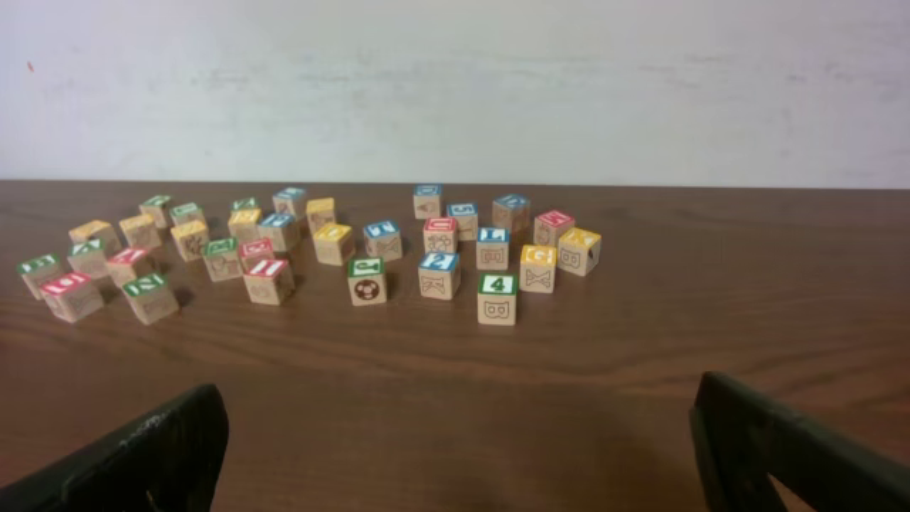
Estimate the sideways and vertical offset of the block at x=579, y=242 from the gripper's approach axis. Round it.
Right by 12 centimeters / down by 9 centimeters

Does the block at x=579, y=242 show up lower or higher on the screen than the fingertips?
Higher

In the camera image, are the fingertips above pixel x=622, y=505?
Yes

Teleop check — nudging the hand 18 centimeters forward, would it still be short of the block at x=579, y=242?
Yes

